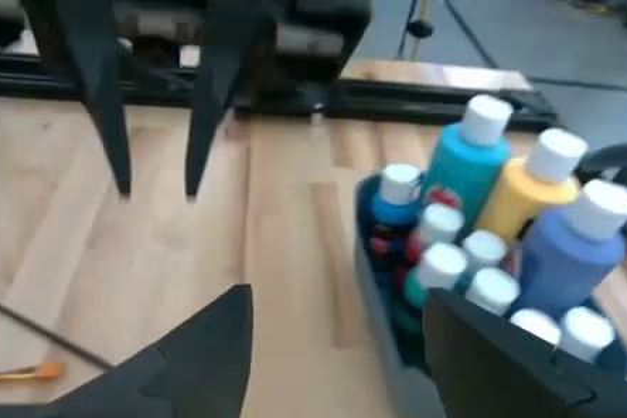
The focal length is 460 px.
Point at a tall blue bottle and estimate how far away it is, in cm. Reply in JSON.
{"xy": [572, 245], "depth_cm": 25.4}
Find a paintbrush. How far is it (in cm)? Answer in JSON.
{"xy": [44, 373], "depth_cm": 31.2}
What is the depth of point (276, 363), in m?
0.340
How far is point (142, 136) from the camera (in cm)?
51.1
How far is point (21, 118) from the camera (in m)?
0.511
